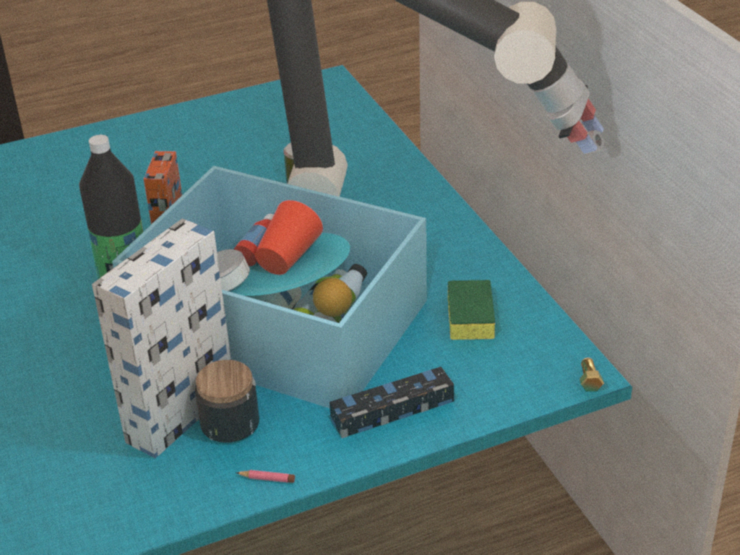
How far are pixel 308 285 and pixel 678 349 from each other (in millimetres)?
646

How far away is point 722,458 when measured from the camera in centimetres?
214.0

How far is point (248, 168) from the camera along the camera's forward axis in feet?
8.13

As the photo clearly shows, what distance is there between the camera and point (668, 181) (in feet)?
6.74

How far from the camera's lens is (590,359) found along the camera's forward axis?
1960 mm

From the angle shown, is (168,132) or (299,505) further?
(168,132)

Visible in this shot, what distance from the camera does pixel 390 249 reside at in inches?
82.20

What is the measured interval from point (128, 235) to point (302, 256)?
0.932 ft

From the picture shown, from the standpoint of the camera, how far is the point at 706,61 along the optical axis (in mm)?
1870

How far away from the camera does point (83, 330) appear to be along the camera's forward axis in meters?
2.10

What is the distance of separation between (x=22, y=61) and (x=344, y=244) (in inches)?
111.12

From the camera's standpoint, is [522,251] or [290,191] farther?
[522,251]

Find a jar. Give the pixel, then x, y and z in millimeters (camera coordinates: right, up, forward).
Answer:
(227, 401), at (-206, -179, 1822)

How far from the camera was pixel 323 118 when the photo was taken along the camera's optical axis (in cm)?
211.6

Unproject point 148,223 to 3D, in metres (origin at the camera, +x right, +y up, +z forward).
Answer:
(-0.411, 0.100, 2.337)

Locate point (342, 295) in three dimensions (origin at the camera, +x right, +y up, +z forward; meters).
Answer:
(-0.042, -0.028, 1.943)

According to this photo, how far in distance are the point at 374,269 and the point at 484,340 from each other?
22.9 cm

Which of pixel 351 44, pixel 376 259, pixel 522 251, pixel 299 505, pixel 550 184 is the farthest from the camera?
pixel 351 44
